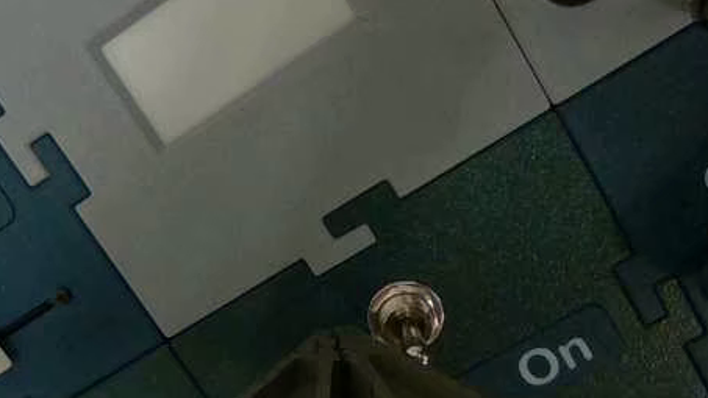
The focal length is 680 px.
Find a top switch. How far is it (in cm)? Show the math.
Position in the image: (407, 314)
Edge pixels: (369, 303), (442, 332)
Span in pixels = √((442 - 369)² + (332 - 303)²) = 79 px
Real span ≈ 1.8 cm
Distance from the camera = focal length · real span / span in pixels = 680 · 1.8 / 79 = 15.5 cm
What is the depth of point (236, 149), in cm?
14.6
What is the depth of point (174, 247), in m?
0.152
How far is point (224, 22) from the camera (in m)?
0.140
